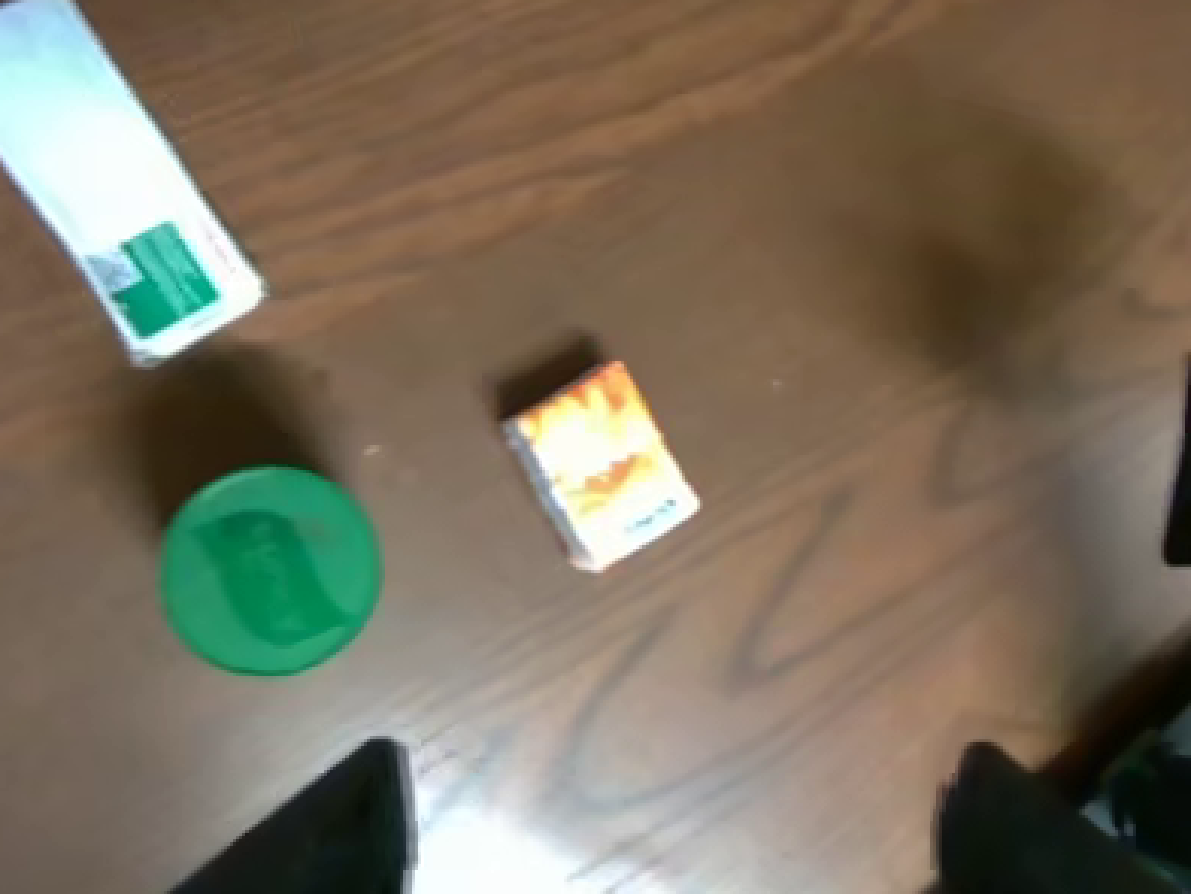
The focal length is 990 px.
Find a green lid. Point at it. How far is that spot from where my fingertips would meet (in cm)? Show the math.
Where the fingertips would meet: at (661, 795), depth ≈ 9.5 cm
Green lid: at (271, 562), depth ≈ 30.2 cm
Ahead = object depth - fingertip depth = 30.2 - 9.5 = 20.7 cm
Right of the fingertips ≈ -12.2 cm
Down from the fingertips ≈ 0.2 cm
Distance = √(ahead² + right² + down²) = √(20.7² + (-12.2)² + 0.2²) = 24.0 cm
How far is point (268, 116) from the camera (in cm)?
37.9
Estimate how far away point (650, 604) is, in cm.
44.1
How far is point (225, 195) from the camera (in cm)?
37.3
